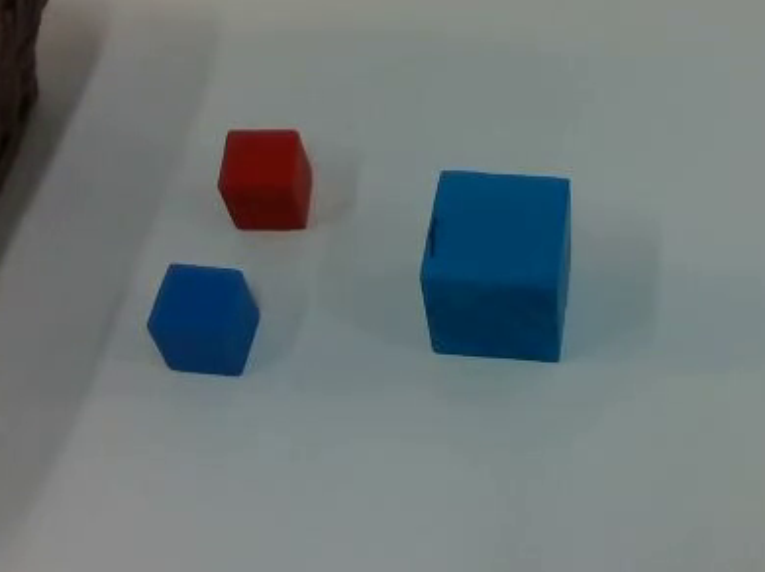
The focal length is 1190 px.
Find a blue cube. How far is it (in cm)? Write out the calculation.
Location: (499, 232)
Edge pixels: (489, 355), (502, 175)
Span in the image = √((502 − 489)² + (355 − 175)²) = 180 px
Actual span ≈ 6.7 cm
Distance = focal length × actual span ÷ span in the image = 1190 × 6.7 ÷ 180 = 44.3 cm
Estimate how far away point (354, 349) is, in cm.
45.8
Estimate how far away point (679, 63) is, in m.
0.557
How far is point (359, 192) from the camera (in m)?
0.509
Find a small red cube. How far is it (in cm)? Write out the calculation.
Location: (263, 175)
Edge pixels: (264, 130), (264, 230)
Span in the image = 230 − 130 = 100 px
Actual span ≈ 4.0 cm
Distance = focal length × actual span ÷ span in the image = 1190 × 4.0 ÷ 100 = 47.6 cm
